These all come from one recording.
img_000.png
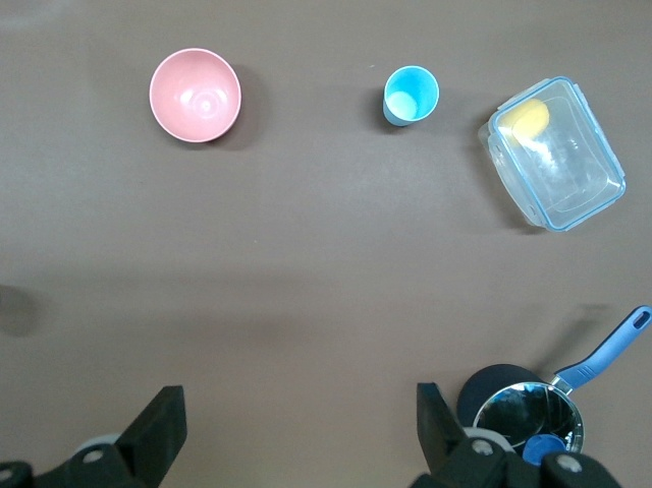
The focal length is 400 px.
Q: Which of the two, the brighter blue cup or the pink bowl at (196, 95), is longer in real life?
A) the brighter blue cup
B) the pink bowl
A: B
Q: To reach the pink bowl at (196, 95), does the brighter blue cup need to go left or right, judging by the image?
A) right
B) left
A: B
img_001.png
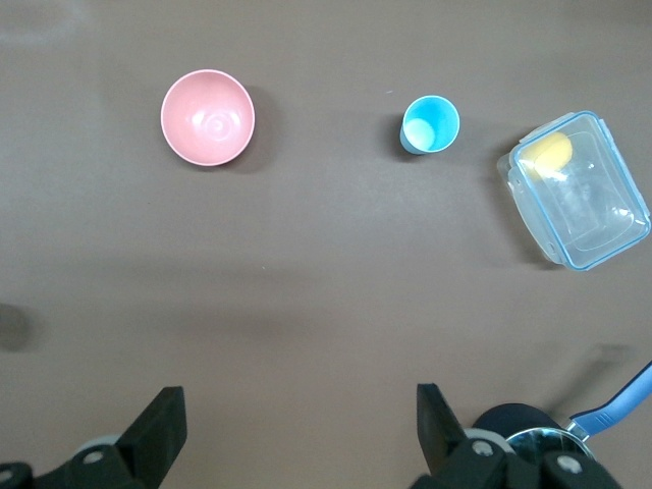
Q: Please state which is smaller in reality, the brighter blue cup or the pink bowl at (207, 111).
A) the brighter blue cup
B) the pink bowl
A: A
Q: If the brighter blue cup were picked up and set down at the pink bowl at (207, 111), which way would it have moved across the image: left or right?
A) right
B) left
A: B
